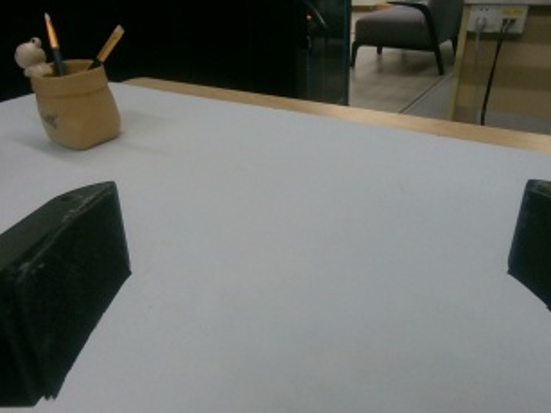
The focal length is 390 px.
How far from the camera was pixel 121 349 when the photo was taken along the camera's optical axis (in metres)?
0.20

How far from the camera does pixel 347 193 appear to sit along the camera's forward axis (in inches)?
12.14

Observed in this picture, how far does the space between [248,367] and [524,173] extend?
0.890 feet

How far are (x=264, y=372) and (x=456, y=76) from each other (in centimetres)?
153.3

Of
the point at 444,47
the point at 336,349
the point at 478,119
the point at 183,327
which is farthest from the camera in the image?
the point at 444,47

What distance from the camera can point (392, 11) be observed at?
3.10m

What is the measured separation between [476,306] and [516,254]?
13.0cm

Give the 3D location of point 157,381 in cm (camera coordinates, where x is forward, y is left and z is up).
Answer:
(18.1, 5.4, -8.0)

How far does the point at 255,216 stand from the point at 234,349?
0.12m

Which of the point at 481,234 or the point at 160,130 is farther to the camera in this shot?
the point at 160,130

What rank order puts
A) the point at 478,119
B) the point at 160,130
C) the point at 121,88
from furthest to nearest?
the point at 478,119
the point at 121,88
the point at 160,130

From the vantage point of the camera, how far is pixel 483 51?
1325mm

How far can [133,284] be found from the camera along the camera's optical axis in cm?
23.8

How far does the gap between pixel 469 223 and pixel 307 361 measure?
153 millimetres

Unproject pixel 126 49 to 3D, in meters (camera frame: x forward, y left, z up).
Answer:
(1.362, 0.514, 0.544)

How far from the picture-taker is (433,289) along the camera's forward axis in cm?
21.3

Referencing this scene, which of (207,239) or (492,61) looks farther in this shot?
(492,61)

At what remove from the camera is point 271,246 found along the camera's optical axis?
0.844 ft

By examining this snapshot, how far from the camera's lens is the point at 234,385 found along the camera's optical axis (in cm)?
17.6

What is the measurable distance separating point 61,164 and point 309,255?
285 mm

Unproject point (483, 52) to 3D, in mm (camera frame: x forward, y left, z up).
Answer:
(1327, -729, 538)

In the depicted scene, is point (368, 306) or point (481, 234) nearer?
point (368, 306)

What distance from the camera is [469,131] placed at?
0.44 m
